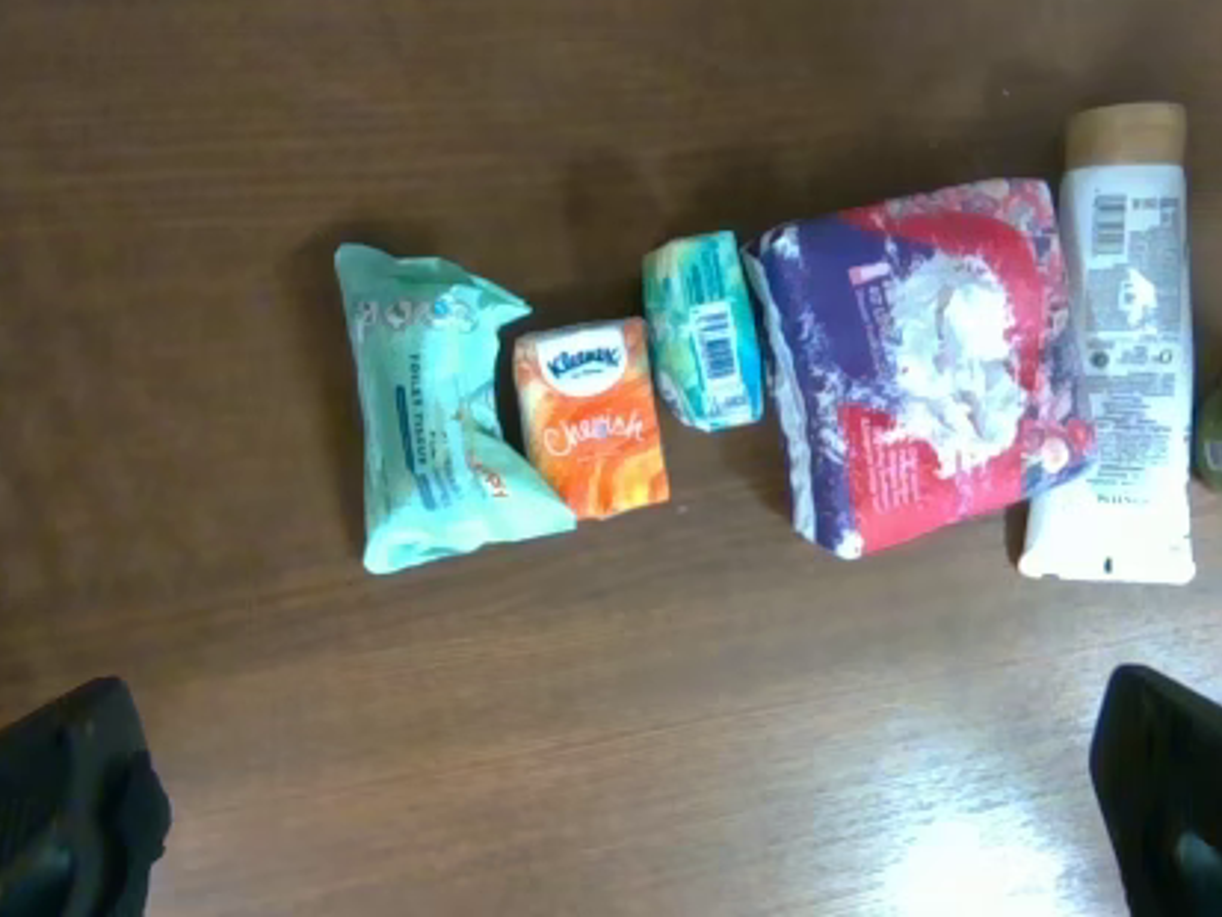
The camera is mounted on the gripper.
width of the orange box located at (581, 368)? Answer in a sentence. The true width of the orange box located at (581, 368) is 0.052 m.
